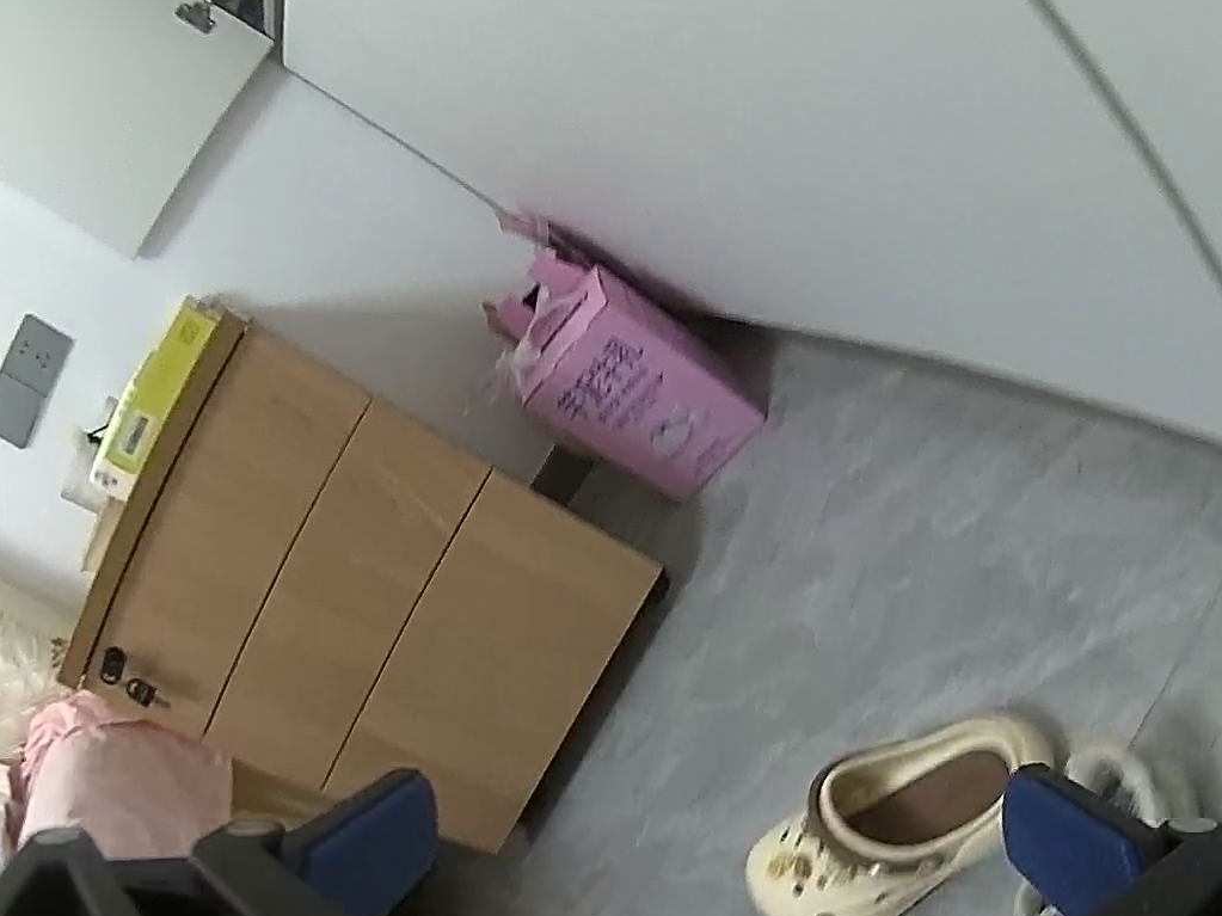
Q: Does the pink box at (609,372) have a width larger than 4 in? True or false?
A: true
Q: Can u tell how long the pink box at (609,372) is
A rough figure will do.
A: It measures roughly 13 in.
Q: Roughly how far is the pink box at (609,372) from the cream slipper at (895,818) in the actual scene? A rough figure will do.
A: The distance is about 22 in.
